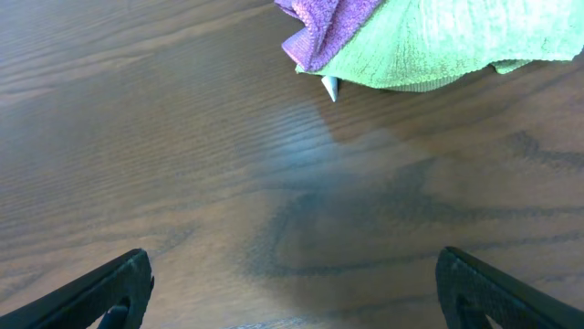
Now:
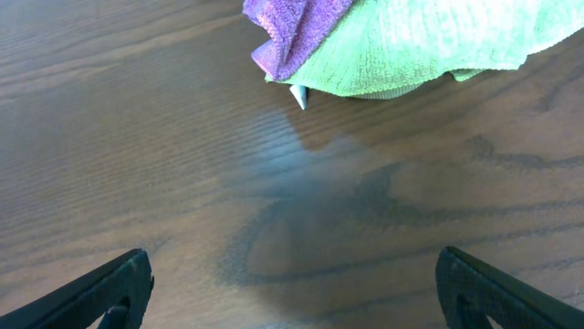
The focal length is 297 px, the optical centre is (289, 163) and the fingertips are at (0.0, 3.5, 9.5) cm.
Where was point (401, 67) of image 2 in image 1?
[442, 57]
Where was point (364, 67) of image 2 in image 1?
[402, 57]
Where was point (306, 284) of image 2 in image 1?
[335, 278]
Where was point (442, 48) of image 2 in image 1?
[489, 37]
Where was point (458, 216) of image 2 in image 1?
[498, 215]
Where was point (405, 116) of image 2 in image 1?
[442, 110]
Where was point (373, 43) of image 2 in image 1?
[413, 32]
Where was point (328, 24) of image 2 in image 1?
[364, 13]
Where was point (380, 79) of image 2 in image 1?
[418, 71]
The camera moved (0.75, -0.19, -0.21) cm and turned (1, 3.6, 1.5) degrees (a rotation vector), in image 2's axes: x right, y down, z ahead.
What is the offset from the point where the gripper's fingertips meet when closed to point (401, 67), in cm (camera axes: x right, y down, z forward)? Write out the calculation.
Same point in image 1: (442, 57)
Lens distortion: small
Corrected for the turn = (442, 57) rotated by (-1, -3.6, -1.5) degrees = (416, 62)
Disparity in x = 416 − 401 = 15 px
Pixels from centre = 416 − 289 = 127 px
Depth = (focal length × move right − pixels from centre × move ahead) / disparity = (297 × 0.75 − 127 × (-0.21)) / 15 = (222.75 − (-26.67)) / 15 = 249.42 / 15 = 16.6 cm
Right of the camera = (x − centre x) × depth / focal length = (401 − 289) × 16.6 / 297 = 6.3 cm
Down from the camera = (y − centre y) × depth / focal length = (67 − 163) × 16.6 / 297 = -5.4 cm
Offset = (right, down, depth) − fingertips = (6.3, -5.4, 16.6) − (0.0, 3.5, 9.5) = (6.3, -8.9, 7.1) cm
If I closed now, would that point be between the fingertips? no
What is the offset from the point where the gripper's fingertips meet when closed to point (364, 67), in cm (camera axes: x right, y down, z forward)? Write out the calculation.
Same point in image 1: (402, 57)
Lens distortion: small
Corrected for the turn = (402, 57) rotated by (-1, -3.6, -1.5) degrees = (378, 62)
Disparity in x = 378 − 364 = 14 px
Pixels from centre = 378 − 289 = 89 px
Depth = (focal length × move right − pixels from centre × move ahead) / disparity = (297 × 0.75 − 89 × (-0.21)) / 14 = (222.75 − (-18.69)) / 14 = 241.44 / 14 = 17.2 cm
Right of the camera = (x − centre x) × depth / focal length = (364 − 289) × 17.2 / 297 = 4.3 cm
Down from the camera = (y − centre y) × depth / focal length = (67 − 163) × 17.2 / 297 = -5.6 cm
Offset = (right, down, depth) − fingertips = (4.3, -5.6, 17.2) − (0.0, 3.5, 9.5) = (4.3, -9.1, 7.7) cm
If I closed now, would that point be between the fingertips? no
